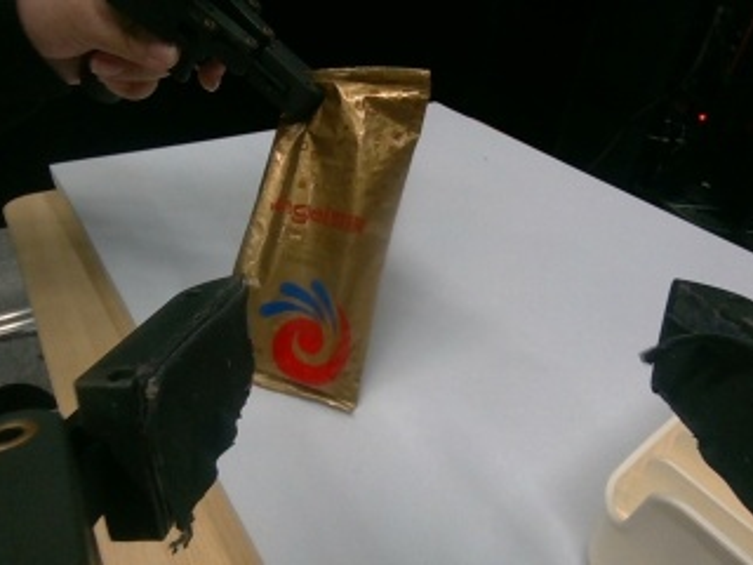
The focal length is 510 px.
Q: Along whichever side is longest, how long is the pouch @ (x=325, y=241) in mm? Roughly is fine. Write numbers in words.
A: One hundred eighty-nine millimetres.
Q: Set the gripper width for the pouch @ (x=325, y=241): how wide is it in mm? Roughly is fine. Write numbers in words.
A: Eighty millimetres.
